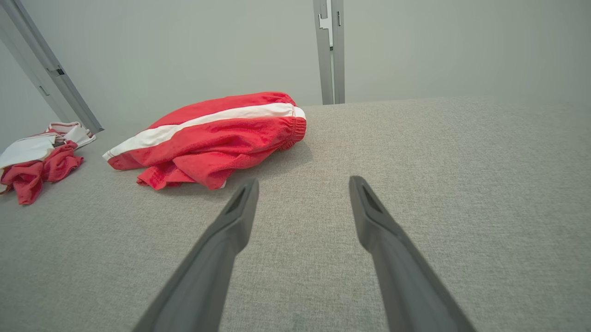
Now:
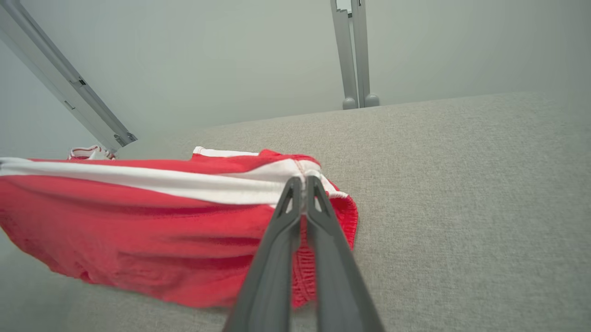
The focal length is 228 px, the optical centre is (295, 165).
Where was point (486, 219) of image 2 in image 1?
[439, 163]
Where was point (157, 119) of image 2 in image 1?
[135, 116]
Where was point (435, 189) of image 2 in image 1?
[400, 147]
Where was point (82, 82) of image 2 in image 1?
[60, 71]
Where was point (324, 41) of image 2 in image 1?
[307, 53]
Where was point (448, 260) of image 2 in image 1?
[411, 188]
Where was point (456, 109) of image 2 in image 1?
[416, 103]
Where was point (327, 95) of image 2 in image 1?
[306, 102]
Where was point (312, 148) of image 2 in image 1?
hidden
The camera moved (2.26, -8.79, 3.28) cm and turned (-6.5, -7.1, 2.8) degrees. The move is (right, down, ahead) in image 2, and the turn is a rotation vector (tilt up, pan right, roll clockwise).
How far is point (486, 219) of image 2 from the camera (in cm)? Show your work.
Same point in image 1: (439, 163)
Lens distortion: small
With the camera's turn undone = (439, 163) rotated by (6.5, 7.1, -2.8) degrees = (483, 127)
Shift in y = 127 - 219 = -92 px
Pixels from centre = 127 - 165 = -38 px
Depth = (focal length * move down - pixels from centre * move ahead) / shift = (228 * (-8.79) - (-38) * 3.28) / (-92) = (-2004.12 - (-124.64)) / (-92) = -1879.48 / (-92) = 20.4 cm
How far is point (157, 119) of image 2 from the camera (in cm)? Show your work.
Same point in image 1: (135, 116)
Lens distortion: small
With the camera's turn undone = (135, 116) rotated by (6.5, 7.1, -2.8) degrees = (168, 100)
Shift in y = 100 - 119 = -19 px
Pixels from centre = 100 - 165 = -65 px
Depth = (focal length * move down - pixels from centre * move ahead) / shift = (228 * (-8.79) - (-65) * 3.28) / (-19) = (-2004.12 - (-213.2)) / (-19) = -1790.92 / (-19) = 94.3 cm
